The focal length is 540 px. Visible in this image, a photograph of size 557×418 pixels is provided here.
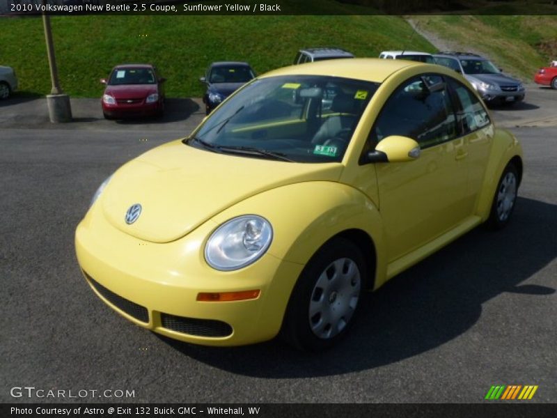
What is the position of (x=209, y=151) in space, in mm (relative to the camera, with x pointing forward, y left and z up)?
(3811, 491, 407)

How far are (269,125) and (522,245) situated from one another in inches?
108

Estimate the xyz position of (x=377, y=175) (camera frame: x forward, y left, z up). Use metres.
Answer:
(3.49, -0.64, 0.21)

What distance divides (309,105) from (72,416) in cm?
250

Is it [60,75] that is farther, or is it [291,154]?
[60,75]

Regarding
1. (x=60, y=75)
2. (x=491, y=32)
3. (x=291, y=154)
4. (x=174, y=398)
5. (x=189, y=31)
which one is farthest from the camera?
(x=491, y=32)

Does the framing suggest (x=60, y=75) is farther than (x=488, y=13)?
No

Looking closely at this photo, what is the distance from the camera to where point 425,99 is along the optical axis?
4.11m

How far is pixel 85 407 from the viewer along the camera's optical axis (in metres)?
2.80

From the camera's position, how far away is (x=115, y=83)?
51.3ft

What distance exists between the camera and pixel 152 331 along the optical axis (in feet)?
10.5

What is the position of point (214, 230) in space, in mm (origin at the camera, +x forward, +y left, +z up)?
(2934, 348, -116)

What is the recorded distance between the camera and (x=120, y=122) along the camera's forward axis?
1497 centimetres

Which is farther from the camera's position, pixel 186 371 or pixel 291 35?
pixel 291 35

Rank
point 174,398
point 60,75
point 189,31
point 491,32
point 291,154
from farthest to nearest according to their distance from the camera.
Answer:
point 491,32, point 189,31, point 60,75, point 291,154, point 174,398

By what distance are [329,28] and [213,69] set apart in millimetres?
14097

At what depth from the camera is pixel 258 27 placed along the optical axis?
90.2 feet

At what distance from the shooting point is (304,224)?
9.68ft

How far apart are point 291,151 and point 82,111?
14602mm

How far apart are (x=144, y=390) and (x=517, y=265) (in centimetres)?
327

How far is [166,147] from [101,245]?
1.23 meters

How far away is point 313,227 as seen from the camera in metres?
2.97

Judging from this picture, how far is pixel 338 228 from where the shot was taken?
10.2ft
